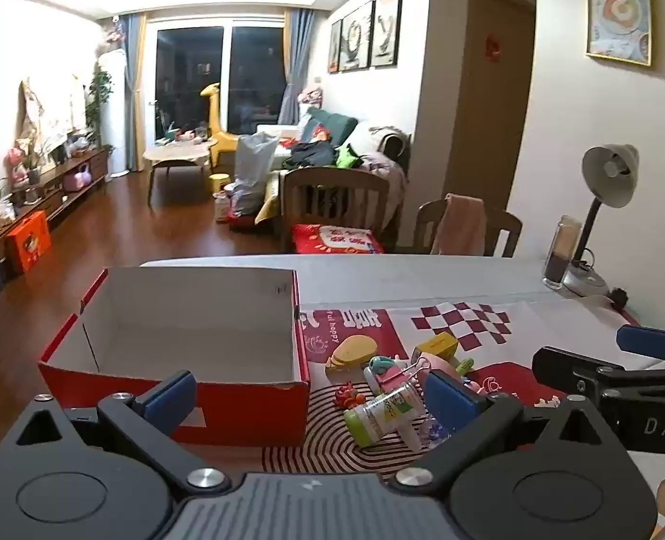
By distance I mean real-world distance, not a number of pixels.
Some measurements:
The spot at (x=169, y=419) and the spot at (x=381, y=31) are 3.10 m apart.
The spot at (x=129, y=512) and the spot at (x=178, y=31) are 5.30 m apart.
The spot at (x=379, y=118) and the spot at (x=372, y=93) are 0.32 m apart.
